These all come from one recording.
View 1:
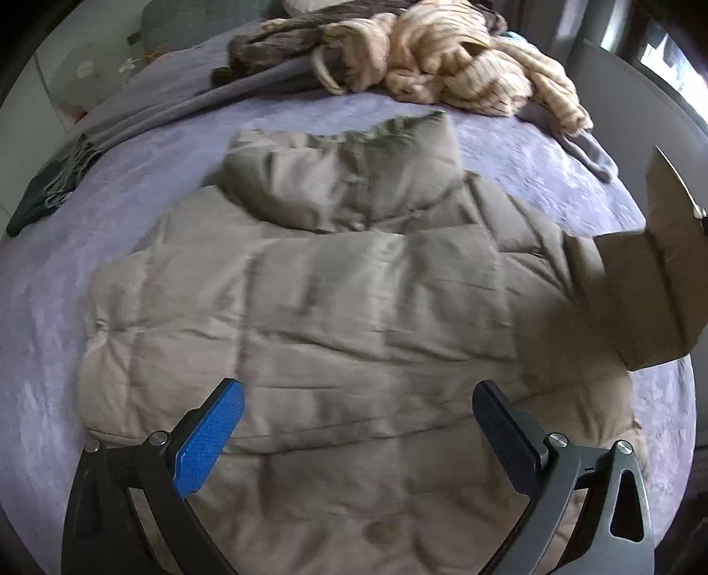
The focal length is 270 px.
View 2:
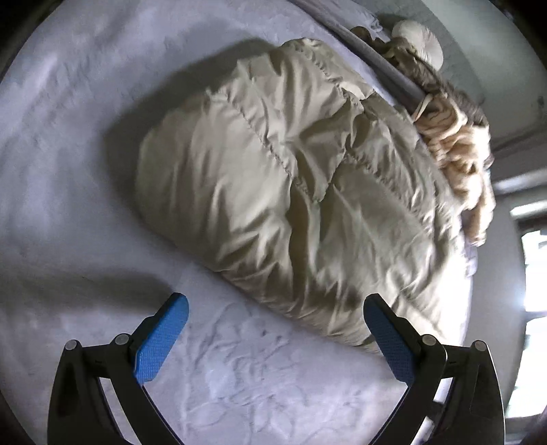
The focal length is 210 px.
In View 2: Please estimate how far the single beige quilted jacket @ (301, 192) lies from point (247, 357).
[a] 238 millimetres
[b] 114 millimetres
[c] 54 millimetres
b
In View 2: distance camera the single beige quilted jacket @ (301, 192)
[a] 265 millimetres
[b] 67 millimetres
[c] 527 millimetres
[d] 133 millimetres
d
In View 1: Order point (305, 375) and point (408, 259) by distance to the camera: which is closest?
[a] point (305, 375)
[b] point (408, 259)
a
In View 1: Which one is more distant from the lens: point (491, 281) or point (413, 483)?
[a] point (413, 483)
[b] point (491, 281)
b
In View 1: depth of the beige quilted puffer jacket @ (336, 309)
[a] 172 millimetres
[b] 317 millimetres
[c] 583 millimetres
a
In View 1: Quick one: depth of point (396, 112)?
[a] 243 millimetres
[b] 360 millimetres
b
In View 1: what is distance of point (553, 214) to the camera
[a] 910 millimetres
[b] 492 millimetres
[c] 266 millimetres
c
